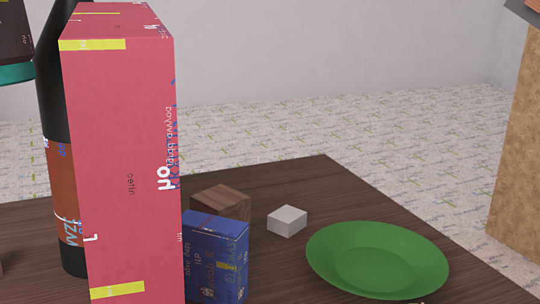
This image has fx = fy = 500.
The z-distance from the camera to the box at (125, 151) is 27.3 cm.
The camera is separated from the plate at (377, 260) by 57.7 cm.
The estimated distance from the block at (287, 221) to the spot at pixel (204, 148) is 212.5 cm.
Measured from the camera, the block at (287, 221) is 62.3 cm away.
